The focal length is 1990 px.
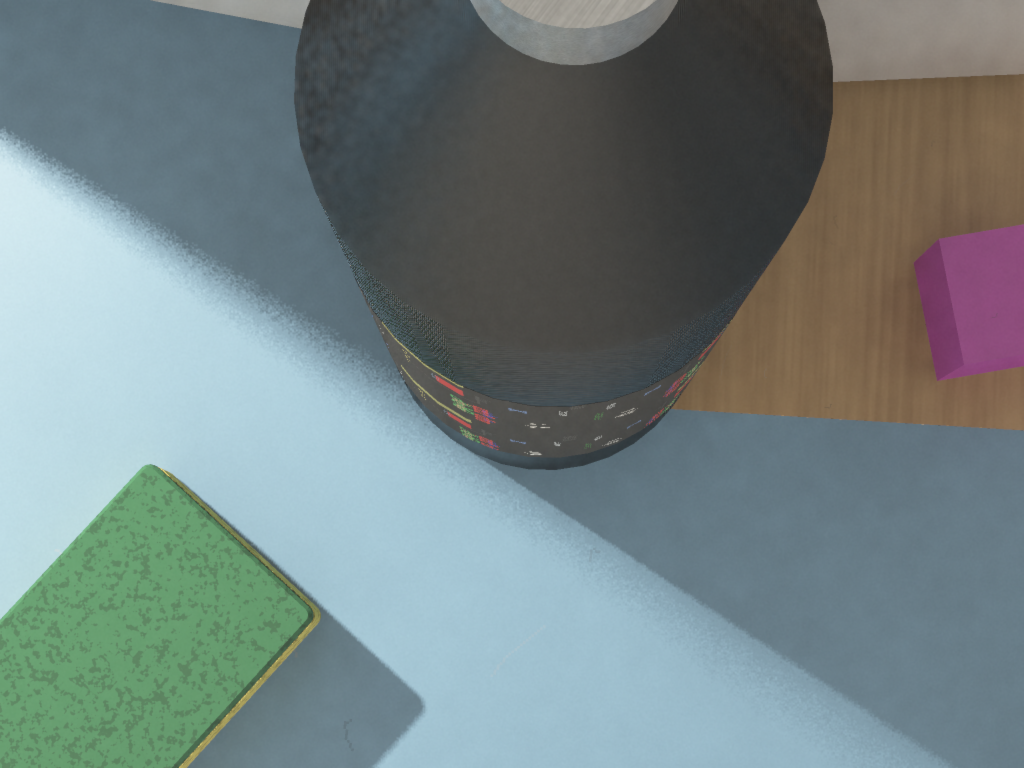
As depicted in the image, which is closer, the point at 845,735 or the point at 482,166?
the point at 482,166

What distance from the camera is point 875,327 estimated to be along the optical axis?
21.78 inches

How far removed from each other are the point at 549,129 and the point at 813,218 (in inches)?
11.53

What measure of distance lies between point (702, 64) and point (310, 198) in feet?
0.959

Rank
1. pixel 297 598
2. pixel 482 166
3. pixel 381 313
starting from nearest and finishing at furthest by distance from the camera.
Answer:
pixel 482 166, pixel 381 313, pixel 297 598

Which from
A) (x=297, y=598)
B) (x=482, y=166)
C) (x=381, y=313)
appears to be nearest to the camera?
(x=482, y=166)

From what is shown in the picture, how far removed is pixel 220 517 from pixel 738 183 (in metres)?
0.280

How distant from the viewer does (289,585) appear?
0.531 m

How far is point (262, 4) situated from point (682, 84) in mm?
294

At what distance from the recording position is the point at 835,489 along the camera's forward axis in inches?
21.57

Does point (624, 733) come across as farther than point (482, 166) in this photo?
Yes

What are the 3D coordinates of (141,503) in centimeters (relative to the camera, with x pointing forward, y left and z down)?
(52.2, 9.7, 3.1)

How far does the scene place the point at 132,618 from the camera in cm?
51.8

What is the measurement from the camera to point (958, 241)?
20.54 inches

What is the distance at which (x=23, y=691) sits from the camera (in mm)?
516

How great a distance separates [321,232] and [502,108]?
0.943 ft

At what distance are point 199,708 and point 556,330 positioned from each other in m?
0.239

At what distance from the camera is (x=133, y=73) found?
22.18 inches

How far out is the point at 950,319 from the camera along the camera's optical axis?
0.524 metres

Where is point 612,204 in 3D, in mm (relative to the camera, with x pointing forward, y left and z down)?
(289, -15, -26)

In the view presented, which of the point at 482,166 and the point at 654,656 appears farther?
the point at 654,656

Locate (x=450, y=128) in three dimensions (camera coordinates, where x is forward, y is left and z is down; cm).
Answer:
(28.4, 0.9, -3.7)

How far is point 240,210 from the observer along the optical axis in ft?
1.832
